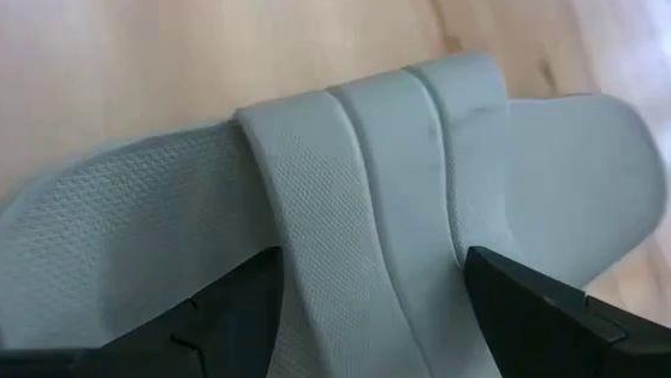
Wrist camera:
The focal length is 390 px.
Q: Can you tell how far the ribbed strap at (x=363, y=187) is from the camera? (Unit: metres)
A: 0.096
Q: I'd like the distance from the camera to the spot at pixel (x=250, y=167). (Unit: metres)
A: 0.105
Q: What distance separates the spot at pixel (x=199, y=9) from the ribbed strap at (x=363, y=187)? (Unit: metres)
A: 0.089
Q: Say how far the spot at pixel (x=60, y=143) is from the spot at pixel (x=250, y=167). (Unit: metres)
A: 0.053
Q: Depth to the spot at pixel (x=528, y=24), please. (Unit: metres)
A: 0.213
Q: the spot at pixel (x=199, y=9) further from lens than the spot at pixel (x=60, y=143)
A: Yes
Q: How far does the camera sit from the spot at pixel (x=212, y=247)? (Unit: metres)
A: 0.103
